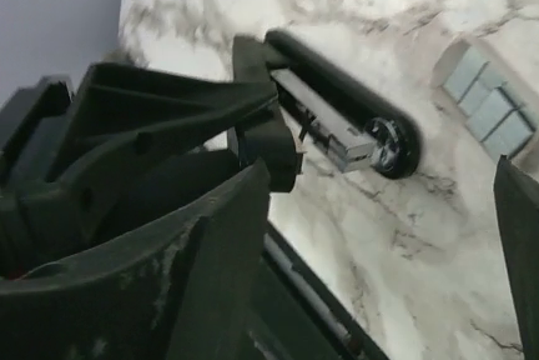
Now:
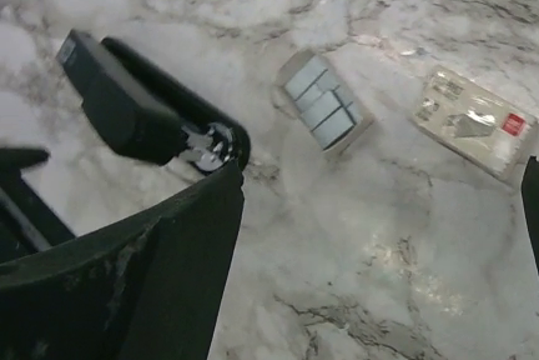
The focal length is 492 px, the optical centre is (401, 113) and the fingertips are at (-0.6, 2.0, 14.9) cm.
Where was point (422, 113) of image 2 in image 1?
out of view
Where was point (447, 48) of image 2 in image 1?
out of view
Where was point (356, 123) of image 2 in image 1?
[535, 130]
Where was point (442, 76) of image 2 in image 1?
out of view
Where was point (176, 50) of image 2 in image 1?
[331, 52]
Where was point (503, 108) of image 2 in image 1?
out of view
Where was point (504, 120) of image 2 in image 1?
out of view
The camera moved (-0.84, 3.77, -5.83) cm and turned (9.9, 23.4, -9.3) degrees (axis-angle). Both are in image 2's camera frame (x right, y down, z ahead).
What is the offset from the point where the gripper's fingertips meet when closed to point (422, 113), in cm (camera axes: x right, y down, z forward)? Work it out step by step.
Same point in image 1: out of view, so can't triangulate
Estimated depth: about 23.4 cm
Right of the camera = (x - centre x) * depth / focal length = (422 - 401) * 23.4 / 492 = 1.0 cm
Down from the camera = (y - centre y) * depth / focal length = (113 - 113) * 23.4 / 492 = 0.0 cm
From the fingertips = (right, down, depth) - fingertips = (1.0, 0.0, 23.4) - (-0.6, 2.0, 14.9) = (1.6, -2.0, 8.5) cm
Would closing now pinch that exact spot? no
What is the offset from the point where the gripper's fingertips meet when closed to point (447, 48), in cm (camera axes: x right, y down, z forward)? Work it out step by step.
Same point in image 1: out of view, so can't triangulate
Estimated depth: about 25.4 cm
Right of the camera = (x - centre x) * depth / focal length = (447 - 401) * 25.4 / 492 = 2.4 cm
Down from the camera = (y - centre y) * depth / focal length = (48 - 113) * 25.4 / 492 = -3.4 cm
From the fingertips = (right, down, depth) - fingertips = (2.4, -3.4, 25.4) - (-0.6, 2.0, 14.9) = (3.0, -5.4, 10.5) cm
Would closing now pinch that exact spot? no
